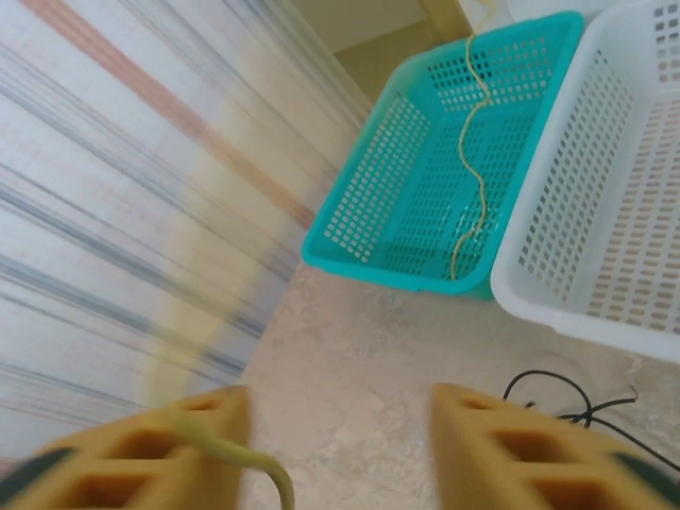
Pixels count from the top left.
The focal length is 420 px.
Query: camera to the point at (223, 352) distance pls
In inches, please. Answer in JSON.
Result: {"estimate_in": 28.1}
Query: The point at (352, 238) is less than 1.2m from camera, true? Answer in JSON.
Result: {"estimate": true}
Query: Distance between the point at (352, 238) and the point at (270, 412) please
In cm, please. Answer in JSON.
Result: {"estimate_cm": 26.8}
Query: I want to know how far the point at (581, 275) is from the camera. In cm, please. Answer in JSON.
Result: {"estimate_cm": 39.5}
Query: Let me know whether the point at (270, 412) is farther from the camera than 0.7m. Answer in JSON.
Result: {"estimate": false}
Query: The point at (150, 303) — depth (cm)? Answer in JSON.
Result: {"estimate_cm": 62.7}
